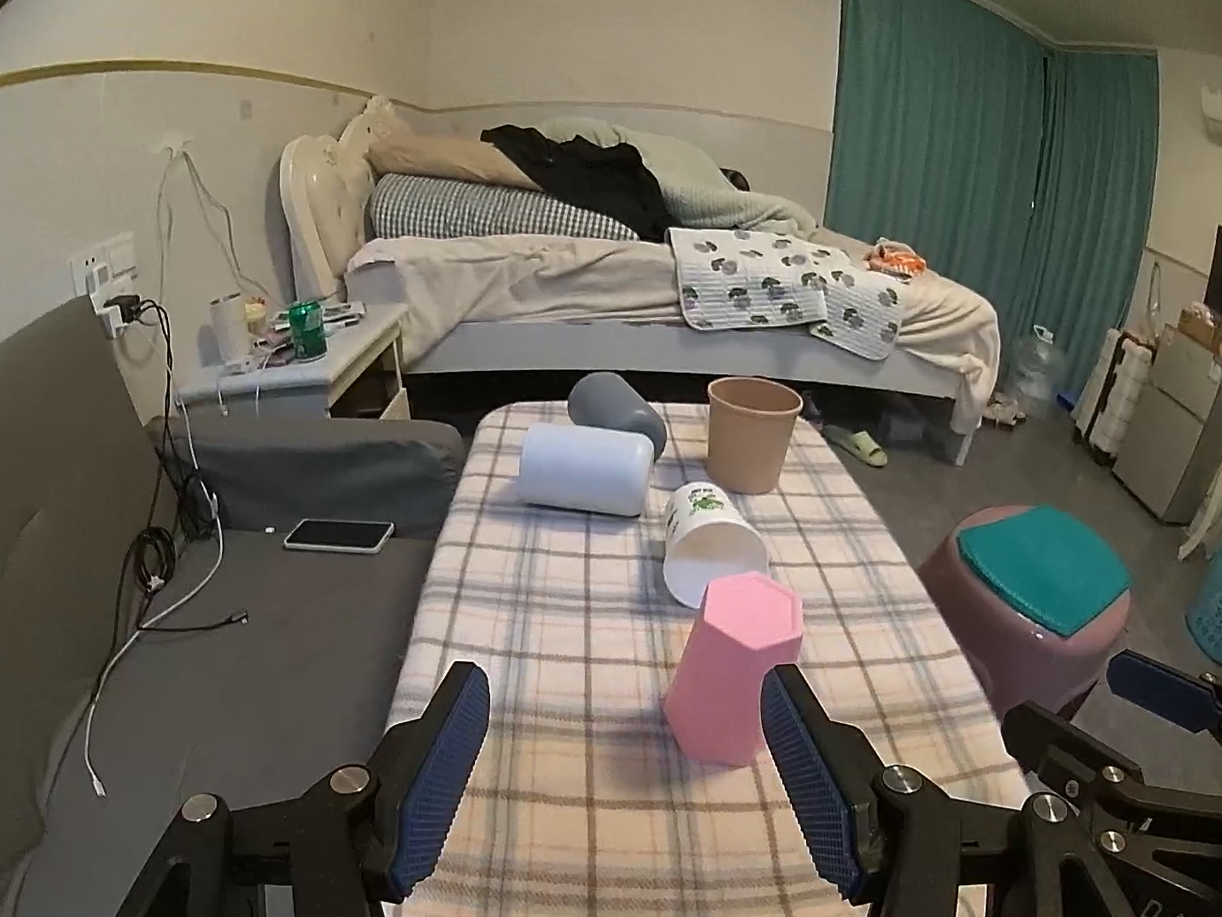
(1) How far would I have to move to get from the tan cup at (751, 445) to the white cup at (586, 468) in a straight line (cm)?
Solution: Straight line: 15.5 centimetres.
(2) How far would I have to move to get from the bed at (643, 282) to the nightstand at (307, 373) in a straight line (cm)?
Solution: Straight line: 87.0 centimetres.
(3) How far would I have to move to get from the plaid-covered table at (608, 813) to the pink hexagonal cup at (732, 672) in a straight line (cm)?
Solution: Straight line: 10.1 centimetres.
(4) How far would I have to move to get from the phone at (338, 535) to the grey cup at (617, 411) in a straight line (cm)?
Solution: Straight line: 48.2 centimetres.
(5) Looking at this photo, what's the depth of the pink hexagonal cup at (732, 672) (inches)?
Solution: I'd estimate 9.6 inches.
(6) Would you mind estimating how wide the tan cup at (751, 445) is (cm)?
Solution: My estimate is 7.7 centimetres.
